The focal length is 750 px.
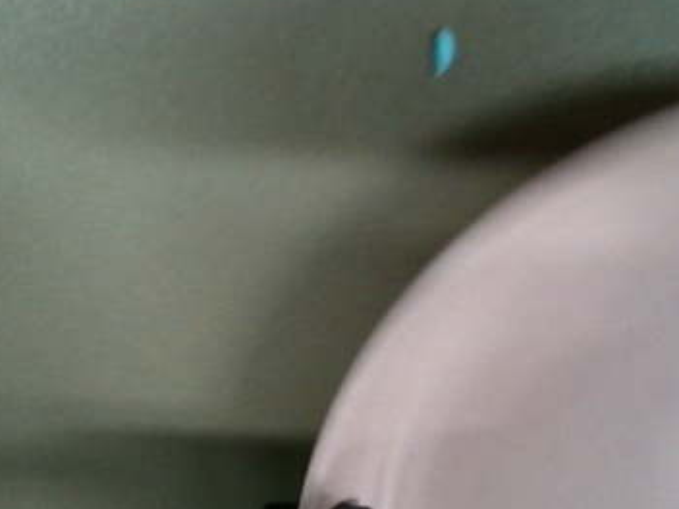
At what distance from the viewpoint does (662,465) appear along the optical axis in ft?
0.526

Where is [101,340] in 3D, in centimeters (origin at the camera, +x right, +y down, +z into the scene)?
(-4.8, 1.7, 15.0)

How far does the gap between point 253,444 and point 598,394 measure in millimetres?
74

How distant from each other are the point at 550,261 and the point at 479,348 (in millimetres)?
23

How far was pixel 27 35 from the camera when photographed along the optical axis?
0.131 m

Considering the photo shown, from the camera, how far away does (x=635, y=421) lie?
0.514 feet

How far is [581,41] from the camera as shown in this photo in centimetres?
13.1

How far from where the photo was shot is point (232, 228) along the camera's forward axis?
142 mm

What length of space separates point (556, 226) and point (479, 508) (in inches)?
2.67

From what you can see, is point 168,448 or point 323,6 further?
point 168,448

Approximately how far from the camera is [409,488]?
16.2cm

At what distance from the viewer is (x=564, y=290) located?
144mm

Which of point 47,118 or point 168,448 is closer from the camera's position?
point 47,118

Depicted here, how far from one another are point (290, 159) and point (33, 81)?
0.152 feet

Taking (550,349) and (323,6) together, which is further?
(550,349)

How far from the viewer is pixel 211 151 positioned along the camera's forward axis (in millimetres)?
137

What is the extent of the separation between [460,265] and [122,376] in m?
0.072

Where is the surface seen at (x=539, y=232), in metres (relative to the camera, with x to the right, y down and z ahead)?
(0.037, -0.004, 0.138)

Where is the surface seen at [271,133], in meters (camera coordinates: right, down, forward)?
(-0.012, -0.021, 0.136)

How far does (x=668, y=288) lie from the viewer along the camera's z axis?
0.474ft

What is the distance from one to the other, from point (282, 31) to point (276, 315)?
0.175 feet
